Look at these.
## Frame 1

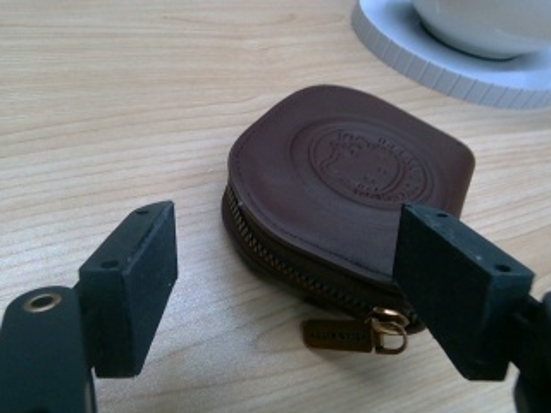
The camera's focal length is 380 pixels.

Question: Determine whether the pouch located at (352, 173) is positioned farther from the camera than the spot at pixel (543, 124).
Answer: no

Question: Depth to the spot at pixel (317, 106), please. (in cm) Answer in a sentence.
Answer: Seen from the camera, the spot at pixel (317, 106) lies at a depth of 16.6 centimetres.

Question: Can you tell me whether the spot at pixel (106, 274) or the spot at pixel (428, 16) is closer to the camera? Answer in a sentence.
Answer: Between the spot at pixel (106, 274) and the spot at pixel (428, 16), the one more in the foreground is the spot at pixel (106, 274).

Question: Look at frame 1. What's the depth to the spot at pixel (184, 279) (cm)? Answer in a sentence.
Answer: The spot at pixel (184, 279) has a depth from the camera of 13.6 centimetres.

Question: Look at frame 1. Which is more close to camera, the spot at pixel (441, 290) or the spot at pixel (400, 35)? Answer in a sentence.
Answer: Measured from the camera, the closer of the spot at pixel (441, 290) and the spot at pixel (400, 35) is the spot at pixel (441, 290).

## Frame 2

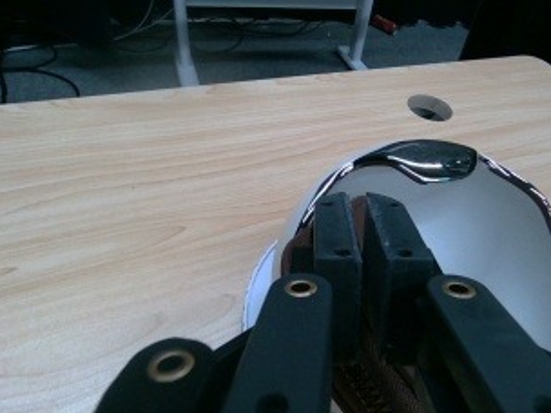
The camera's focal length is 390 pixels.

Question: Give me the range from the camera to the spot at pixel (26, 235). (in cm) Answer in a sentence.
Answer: The camera is separated from the spot at pixel (26, 235) by 26.8 centimetres.

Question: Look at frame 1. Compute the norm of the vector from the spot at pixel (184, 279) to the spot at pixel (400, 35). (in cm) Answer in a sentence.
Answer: distance from the spot at pixel (184, 279) to the spot at pixel (400, 35) is roughly 22.4 centimetres

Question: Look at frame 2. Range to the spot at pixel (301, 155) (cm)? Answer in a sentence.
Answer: The photo places the spot at pixel (301, 155) at a depth of 34.0 centimetres.

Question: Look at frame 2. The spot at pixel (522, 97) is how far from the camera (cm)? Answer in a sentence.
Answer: The scene depth at the spot at pixel (522, 97) is 44.4 centimetres.

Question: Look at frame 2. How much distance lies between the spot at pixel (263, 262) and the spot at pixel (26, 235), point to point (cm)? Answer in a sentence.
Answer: The estimated distance from the spot at pixel (26, 235) to the spot at pixel (263, 262) is 15.3 centimetres.

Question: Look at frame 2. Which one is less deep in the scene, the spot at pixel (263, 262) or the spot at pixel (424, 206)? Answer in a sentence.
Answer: The spot at pixel (263, 262) and the spot at pixel (424, 206) differ in depth, and the closer of them is the spot at pixel (424, 206).

